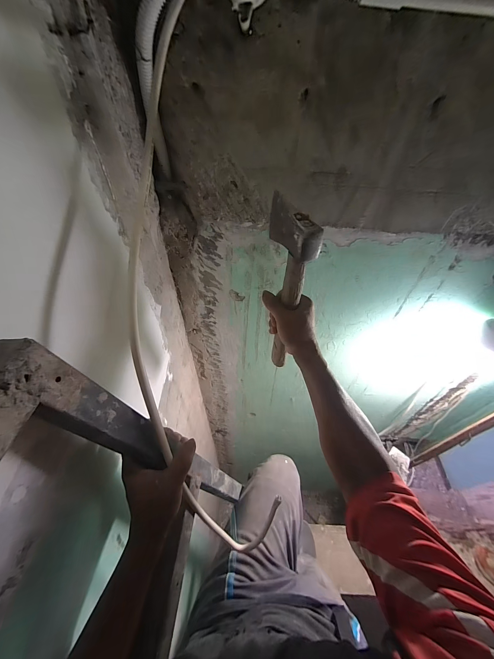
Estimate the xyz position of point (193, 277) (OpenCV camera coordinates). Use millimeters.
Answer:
(-123, -121, 577)

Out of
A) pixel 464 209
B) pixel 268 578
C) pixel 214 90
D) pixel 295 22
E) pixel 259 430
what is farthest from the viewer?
pixel 259 430

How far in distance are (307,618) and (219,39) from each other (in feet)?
2.897

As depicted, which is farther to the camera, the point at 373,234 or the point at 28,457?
the point at 373,234

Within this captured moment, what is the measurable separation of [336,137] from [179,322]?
1.639 feet

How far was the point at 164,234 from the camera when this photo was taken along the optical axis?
500mm

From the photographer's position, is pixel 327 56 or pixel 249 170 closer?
pixel 327 56

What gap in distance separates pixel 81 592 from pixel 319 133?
0.704 m

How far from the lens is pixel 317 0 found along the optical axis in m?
0.277

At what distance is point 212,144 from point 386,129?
253 mm

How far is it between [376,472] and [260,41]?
573mm

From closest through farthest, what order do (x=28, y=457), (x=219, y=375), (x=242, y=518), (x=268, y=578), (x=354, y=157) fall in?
(x=28, y=457), (x=354, y=157), (x=268, y=578), (x=242, y=518), (x=219, y=375)

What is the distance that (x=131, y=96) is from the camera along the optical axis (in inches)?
13.68

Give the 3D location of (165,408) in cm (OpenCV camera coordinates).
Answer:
(-19.0, 18.5, 58.1)

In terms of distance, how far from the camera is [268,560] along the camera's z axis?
1.627 ft

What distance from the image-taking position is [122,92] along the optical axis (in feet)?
1.090

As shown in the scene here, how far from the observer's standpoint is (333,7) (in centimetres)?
27.8

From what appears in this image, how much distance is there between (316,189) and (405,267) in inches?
9.92

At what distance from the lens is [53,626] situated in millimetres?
275

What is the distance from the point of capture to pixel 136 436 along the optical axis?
27.7 cm

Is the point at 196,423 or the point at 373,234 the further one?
the point at 196,423

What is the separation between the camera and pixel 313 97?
0.335 meters

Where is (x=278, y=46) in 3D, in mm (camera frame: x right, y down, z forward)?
(38, -345, 303)
